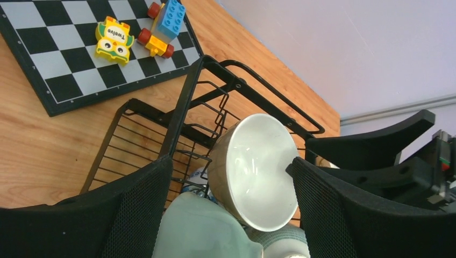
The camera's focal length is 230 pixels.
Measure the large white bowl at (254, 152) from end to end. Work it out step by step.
Physical span ≈ 10.4 cm
Endpoints: (251, 226), (254, 114)
Span in the image = √((254 − 251)² + (226 − 114)²) = 112 px
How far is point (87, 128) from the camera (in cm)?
35.7
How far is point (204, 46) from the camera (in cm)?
55.4
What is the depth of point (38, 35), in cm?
32.1
